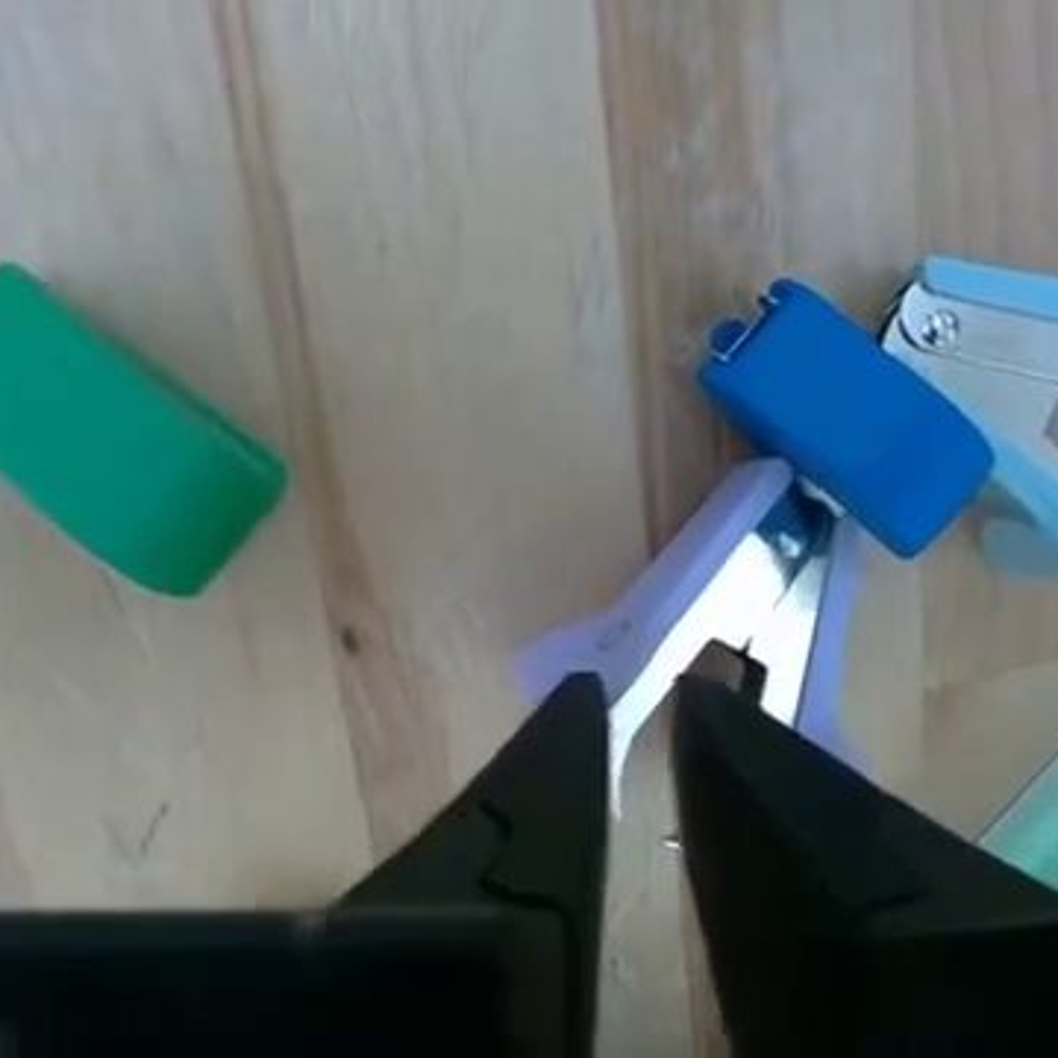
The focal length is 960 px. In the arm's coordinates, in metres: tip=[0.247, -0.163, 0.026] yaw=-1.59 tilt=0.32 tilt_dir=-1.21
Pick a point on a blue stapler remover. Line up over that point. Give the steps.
Blue stapler remover: at (1018, 351)
Spot straight below the gripper: (553, 624)
Gap right in the image ≈ 0.061 m
Gap up in the image ≈ 0.039 m
Image right, in the arm's axes = (cos(yaw), sin(yaw)) = (cos(-1.59), sin(-1.59)) = (-0.019, -1.000)
Image up, in the arm's axes = (-sin(yaw), cos(yaw)) = (1.000, -0.019)
Move = gap right * image right + gap up * image up = 0.061 * (-0.019, -1.000) + 0.039 * (1.000, -0.019) = (0.038, -0.062) m
Target = tip + move = (0.247, -0.163) + (0.038, -0.062) = (0.285, -0.225) m
Length of the move = sqrt(0.038^2 + (-0.062)^2) = 0.073 m
Lined up to begin with (within 0.02 m)? 0.073 >= 0.02, so no
